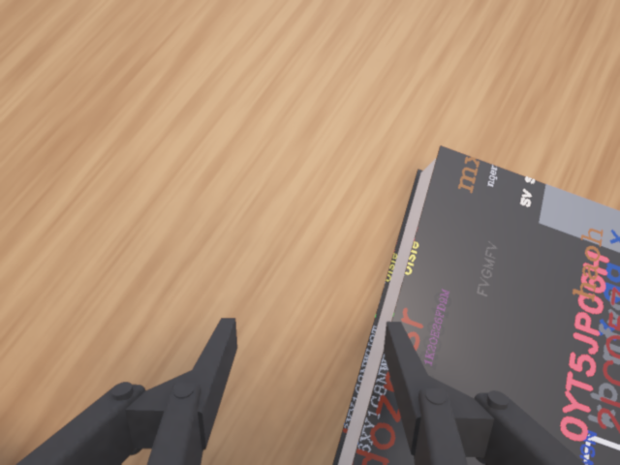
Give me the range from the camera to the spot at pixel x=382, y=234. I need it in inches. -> It's 6.7 inches away.
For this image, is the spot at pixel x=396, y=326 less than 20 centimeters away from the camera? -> Yes
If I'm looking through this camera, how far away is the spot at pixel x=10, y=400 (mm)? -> 139 millimeters from the camera.
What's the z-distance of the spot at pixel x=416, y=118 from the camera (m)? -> It's 0.187 meters away.
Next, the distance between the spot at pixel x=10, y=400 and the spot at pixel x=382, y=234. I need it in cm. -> 16.4 centimeters or so.
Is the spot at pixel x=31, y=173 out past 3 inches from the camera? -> Yes
